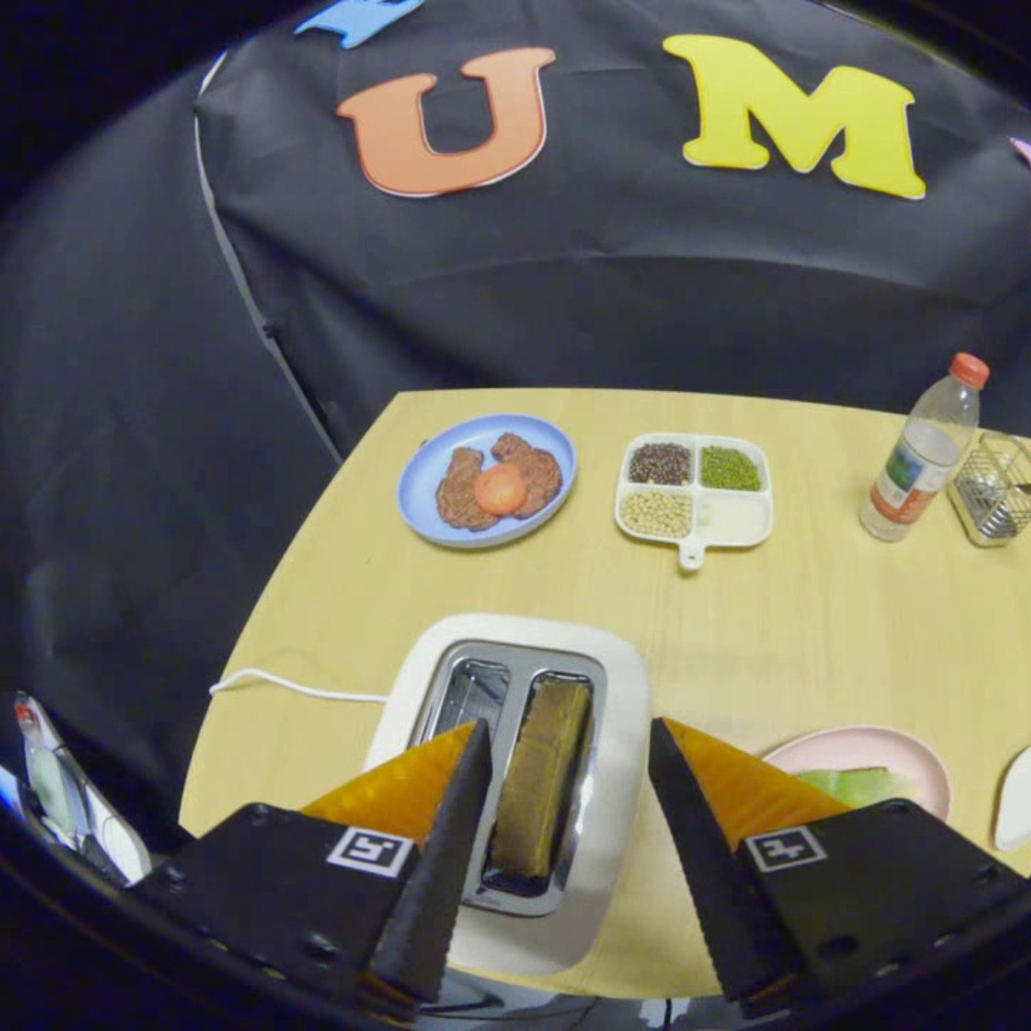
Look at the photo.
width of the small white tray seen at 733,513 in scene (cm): 16.3
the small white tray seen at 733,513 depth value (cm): 44.1
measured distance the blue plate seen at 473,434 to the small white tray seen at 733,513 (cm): 32.3
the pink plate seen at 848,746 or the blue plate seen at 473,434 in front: pink plate
